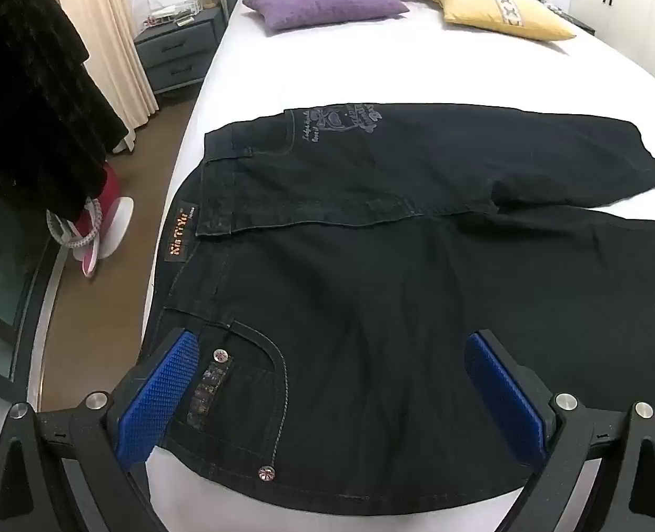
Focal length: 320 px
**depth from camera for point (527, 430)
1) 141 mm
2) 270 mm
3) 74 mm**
3) 74 mm

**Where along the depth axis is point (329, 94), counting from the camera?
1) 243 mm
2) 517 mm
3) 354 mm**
2) 517 mm

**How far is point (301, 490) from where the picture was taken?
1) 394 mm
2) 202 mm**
2) 202 mm

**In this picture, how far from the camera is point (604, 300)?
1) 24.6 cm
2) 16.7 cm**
1) 24.6 cm

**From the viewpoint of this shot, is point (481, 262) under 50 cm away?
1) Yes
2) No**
1) Yes

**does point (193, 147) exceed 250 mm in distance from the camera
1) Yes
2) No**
1) Yes

